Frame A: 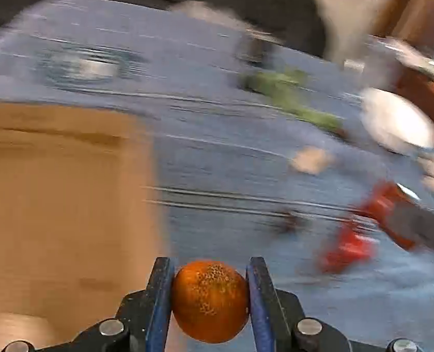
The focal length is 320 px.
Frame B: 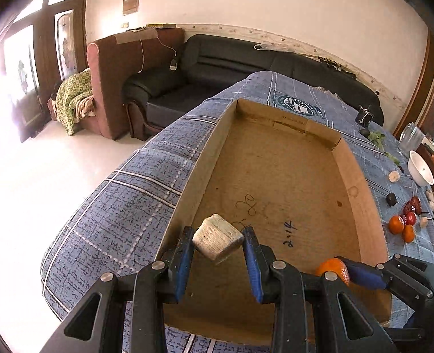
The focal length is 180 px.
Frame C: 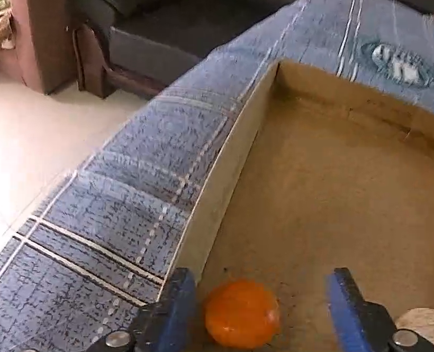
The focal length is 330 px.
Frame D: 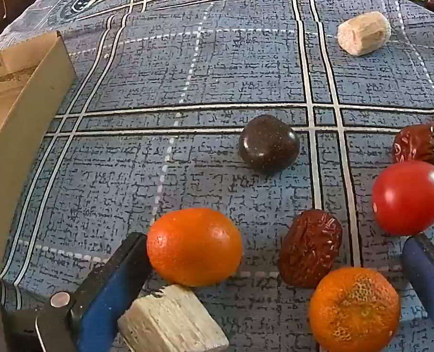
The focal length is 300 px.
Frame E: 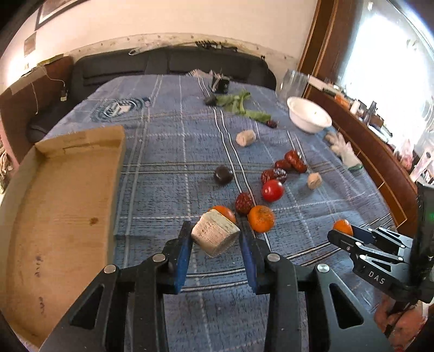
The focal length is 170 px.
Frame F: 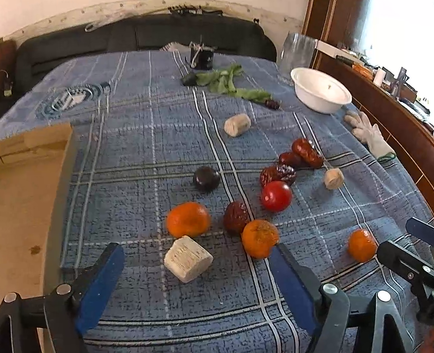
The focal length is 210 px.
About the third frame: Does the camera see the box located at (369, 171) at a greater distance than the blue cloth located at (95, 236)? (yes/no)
yes
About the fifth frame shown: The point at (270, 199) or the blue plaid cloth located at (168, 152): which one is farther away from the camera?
It's the blue plaid cloth located at (168, 152).
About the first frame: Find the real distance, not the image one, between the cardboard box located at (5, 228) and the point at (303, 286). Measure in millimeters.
Roughly 231 millimetres in a straight line.
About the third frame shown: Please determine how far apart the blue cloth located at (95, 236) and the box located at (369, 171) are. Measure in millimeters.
Roughly 191 millimetres in a straight line.
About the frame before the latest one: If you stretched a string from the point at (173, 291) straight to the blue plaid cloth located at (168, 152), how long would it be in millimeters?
Straight line: 219 millimetres.
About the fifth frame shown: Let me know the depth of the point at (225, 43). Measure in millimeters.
1069 millimetres from the camera.
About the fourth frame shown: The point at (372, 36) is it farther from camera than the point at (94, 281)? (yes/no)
yes
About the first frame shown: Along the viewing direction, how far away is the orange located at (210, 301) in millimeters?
Close to 102 millimetres.
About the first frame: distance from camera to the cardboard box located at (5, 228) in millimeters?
Depth: 181 millimetres.
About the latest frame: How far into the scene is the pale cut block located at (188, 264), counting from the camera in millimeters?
Its depth is about 125 millimetres.
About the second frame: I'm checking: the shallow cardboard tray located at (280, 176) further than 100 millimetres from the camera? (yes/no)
yes
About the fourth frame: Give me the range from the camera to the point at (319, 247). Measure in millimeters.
Roughly 93 millimetres.
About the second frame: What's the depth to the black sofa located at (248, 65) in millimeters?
1179 millimetres.
